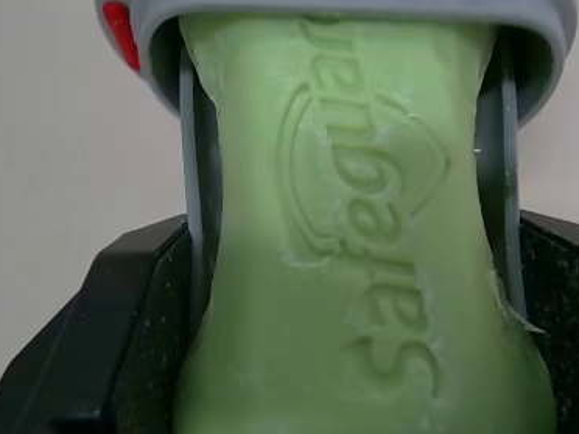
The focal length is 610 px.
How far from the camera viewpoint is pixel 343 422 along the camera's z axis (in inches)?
2.74

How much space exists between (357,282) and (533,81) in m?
0.043

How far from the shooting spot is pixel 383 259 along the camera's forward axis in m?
0.071

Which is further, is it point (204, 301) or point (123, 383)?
point (204, 301)

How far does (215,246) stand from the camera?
0.285 ft

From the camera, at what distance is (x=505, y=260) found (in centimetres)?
8.5

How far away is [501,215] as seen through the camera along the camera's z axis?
0.086m

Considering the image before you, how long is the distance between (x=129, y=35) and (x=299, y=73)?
0.103 feet

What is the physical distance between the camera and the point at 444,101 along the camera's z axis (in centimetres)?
7.5

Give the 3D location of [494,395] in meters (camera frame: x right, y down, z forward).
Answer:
(0.024, 0.021, 0.072)

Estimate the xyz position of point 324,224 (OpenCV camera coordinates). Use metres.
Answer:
(0.004, 0.001, 0.072)

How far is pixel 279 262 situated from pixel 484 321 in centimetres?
2.5

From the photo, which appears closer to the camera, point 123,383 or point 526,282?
point 123,383

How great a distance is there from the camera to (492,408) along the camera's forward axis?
72 mm

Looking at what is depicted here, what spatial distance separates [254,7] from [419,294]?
41 mm

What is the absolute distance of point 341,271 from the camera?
0.071 meters

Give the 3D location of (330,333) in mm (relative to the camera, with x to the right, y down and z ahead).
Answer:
(5, 13, 70)

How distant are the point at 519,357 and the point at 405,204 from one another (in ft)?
0.077

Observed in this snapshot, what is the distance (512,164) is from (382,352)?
0.036 metres

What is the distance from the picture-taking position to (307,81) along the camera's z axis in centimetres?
7.5
